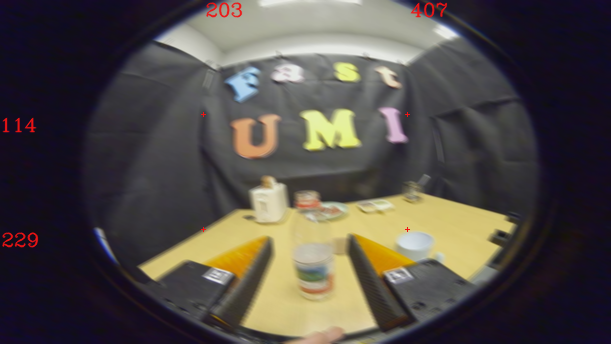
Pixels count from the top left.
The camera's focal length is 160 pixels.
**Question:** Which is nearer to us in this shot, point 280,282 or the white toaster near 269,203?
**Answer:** point 280,282

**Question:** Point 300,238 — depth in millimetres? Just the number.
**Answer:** 177

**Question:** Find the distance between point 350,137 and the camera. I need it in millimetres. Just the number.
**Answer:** 921

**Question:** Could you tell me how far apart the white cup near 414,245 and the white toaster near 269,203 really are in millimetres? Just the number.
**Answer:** 536

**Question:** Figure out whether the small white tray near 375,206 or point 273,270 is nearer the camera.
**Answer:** point 273,270

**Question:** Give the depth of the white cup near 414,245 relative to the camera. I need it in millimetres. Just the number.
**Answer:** 224

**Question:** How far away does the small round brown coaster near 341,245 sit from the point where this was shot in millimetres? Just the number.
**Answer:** 380

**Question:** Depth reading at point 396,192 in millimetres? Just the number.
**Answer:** 921

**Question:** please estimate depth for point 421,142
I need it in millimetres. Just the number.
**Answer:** 913

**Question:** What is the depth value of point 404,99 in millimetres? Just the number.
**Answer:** 903

